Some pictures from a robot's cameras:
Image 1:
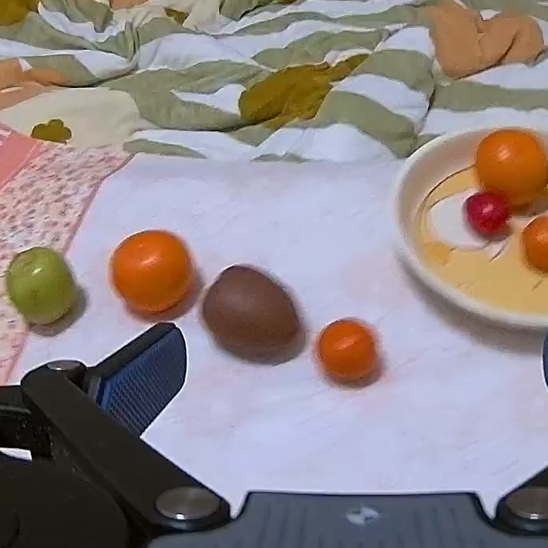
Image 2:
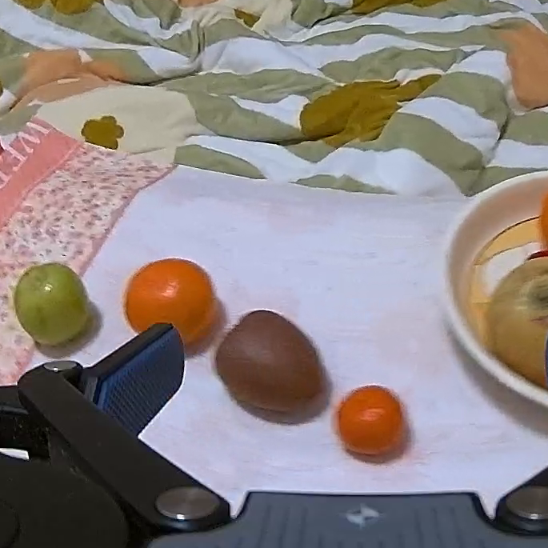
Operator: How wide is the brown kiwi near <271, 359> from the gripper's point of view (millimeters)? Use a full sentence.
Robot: The brown kiwi near <271, 359> measures 60 mm across.
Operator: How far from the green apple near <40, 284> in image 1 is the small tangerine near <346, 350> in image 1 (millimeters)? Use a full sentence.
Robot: The segment joining the small tangerine near <346, 350> in image 1 and the green apple near <40, 284> in image 1 has a length of 208 mm.
